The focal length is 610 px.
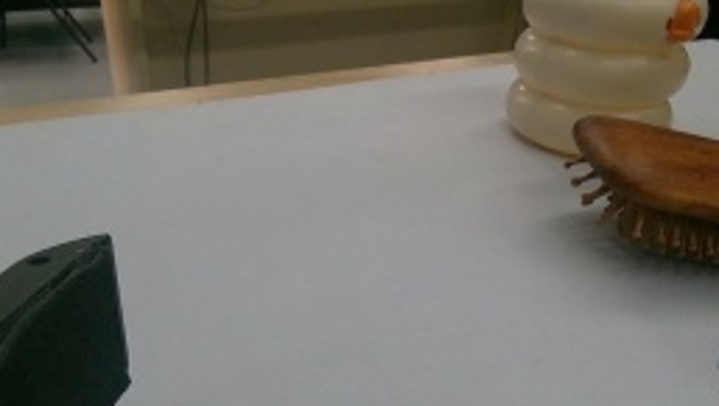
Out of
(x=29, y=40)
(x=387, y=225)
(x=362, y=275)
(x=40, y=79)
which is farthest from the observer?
(x=29, y=40)

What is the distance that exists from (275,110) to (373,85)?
0.10 m

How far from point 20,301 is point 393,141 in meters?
0.33

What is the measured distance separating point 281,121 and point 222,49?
4.167 feet

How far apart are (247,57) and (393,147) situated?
4.387 feet

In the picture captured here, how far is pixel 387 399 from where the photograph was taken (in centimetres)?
19.2

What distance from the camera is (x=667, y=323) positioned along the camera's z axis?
0.771ft

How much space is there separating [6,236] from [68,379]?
0.23 meters

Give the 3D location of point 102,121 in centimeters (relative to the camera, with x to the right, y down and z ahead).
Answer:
(-17.0, -5.3, 40.4)

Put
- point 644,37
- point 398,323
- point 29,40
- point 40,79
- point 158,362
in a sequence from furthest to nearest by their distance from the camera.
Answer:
point 29,40 > point 40,79 > point 644,37 > point 398,323 > point 158,362

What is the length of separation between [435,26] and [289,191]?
1631mm

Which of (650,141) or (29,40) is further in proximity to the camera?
(29,40)

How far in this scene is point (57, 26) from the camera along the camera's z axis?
3.64 meters

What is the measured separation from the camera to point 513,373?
0.674 ft

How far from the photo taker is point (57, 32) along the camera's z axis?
11.608 ft

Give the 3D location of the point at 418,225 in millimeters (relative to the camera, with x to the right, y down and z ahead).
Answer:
(29, 11, 297)

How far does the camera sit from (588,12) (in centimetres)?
34.0

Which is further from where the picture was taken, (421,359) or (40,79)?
(40,79)

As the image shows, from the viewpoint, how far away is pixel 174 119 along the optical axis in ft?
1.35

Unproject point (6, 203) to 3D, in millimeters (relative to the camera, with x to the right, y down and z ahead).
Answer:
(-174, 0, 298)

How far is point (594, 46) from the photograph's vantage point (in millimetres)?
346

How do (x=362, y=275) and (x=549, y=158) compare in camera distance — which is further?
(x=549, y=158)

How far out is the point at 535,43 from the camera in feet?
1.22
